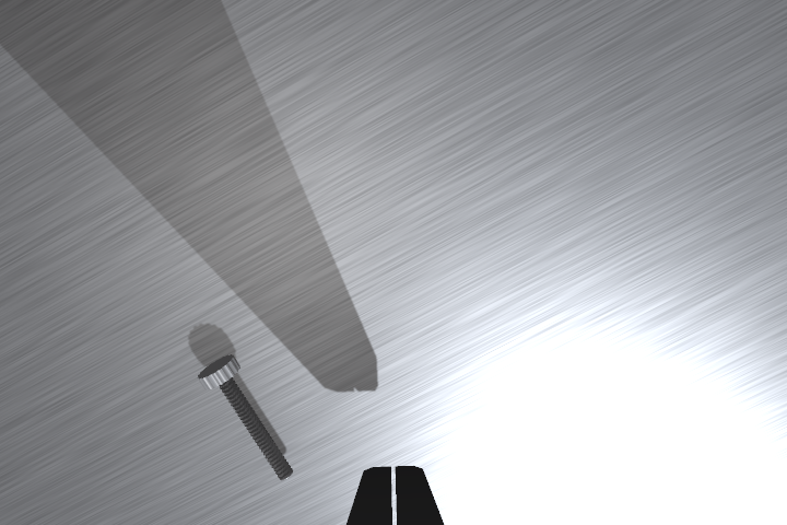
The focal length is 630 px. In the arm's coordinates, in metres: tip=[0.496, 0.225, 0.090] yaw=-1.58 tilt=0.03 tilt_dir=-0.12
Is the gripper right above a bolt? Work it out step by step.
Bolt: pixel (244, 409)
Spot straight below the gripper: (392, 436)
Gap right in the picture ~ -0.026 m
Gap up in the picture ~ 0.009 m
Picture right, in the arm's axes = (cos(yaw), sin(yaw)) = (cos(-1.58), sin(-1.58)) = (-0.009, -1.000)
Picture up, in the arm's axes = (-sin(yaw), cos(yaw)) = (1.000, -0.009)
Move = gap right * picture right + gap up * picture up = -0.026 * (-0.009, -1.000) + 0.009 * (1.000, -0.009) = (0.009, 0.026) m
Goal = tip + move = (0.496, 0.225) + (0.009, 0.026) = (0.505, 0.251) m
Length of the move = sqrt(0.009**2 + 0.026**2) = 0.028 m
Lined up (within 0.02 m)? 0.028 >= 0.02, so no
